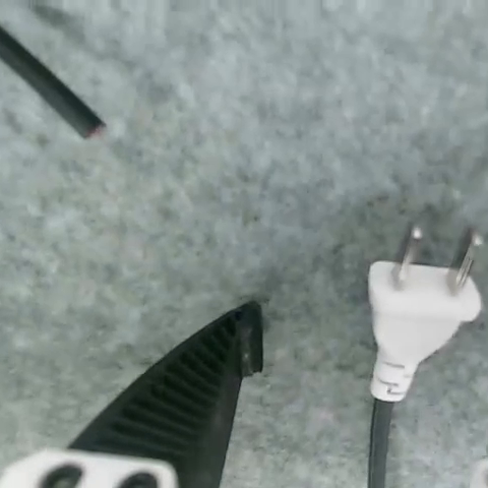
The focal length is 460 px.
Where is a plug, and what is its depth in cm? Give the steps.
Pixel: (420, 304)
Edge pixels: (372, 312), (477, 314)
Apparent span = √((477 - 372)² + (314 - 312)²) = 105 px
Real span ≈ 2.5 cm
Depth = focal length × real span / apparent span = 460 × 2.5 / 105 = 11.0 cm
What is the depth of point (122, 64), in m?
0.10
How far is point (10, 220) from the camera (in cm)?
11.5
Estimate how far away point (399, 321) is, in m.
0.11
